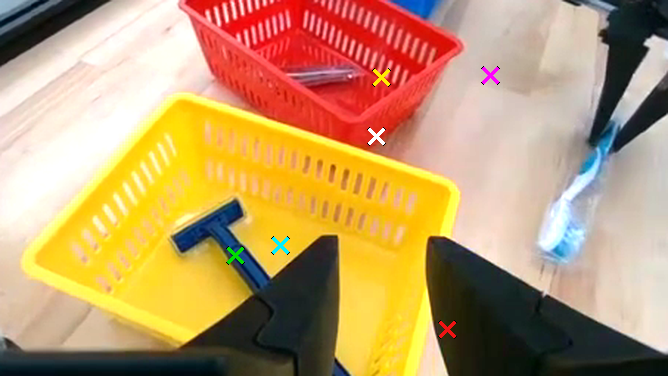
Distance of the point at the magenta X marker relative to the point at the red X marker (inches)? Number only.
12.9
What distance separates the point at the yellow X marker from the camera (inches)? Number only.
13.9
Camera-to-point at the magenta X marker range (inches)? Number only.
14.9
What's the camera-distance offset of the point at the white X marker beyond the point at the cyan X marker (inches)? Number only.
1.8
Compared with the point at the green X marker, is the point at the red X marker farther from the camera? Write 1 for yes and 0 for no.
0
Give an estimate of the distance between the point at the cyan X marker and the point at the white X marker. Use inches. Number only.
3.8
